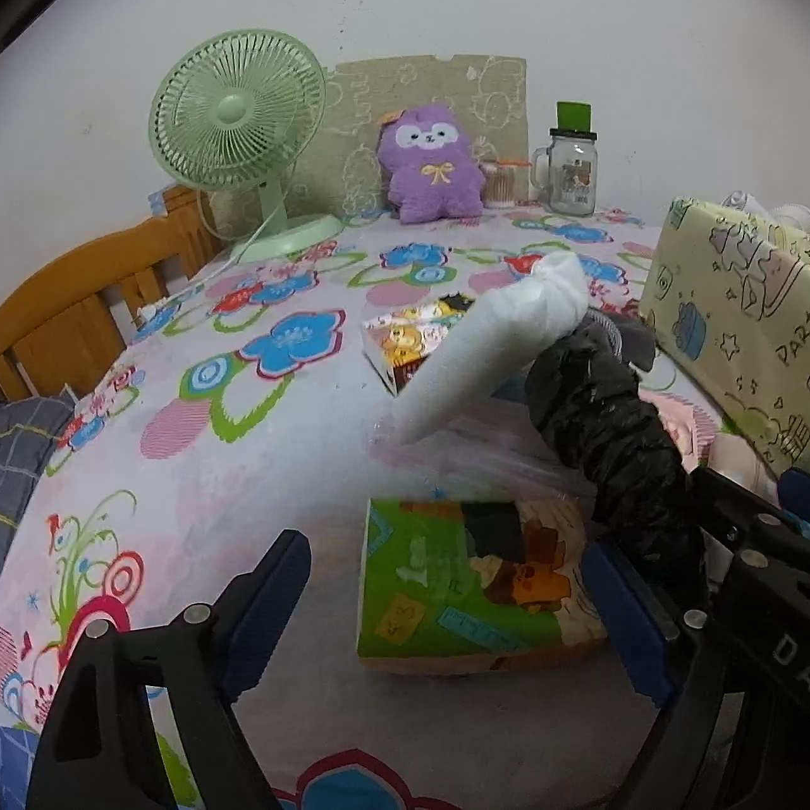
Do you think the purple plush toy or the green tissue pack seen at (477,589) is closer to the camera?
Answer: The closer one is the green tissue pack.
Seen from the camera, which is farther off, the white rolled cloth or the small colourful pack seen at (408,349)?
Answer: It would be the small colourful pack.
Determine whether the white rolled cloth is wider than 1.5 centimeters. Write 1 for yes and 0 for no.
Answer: 1
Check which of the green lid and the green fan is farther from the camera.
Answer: My answer is the green lid.
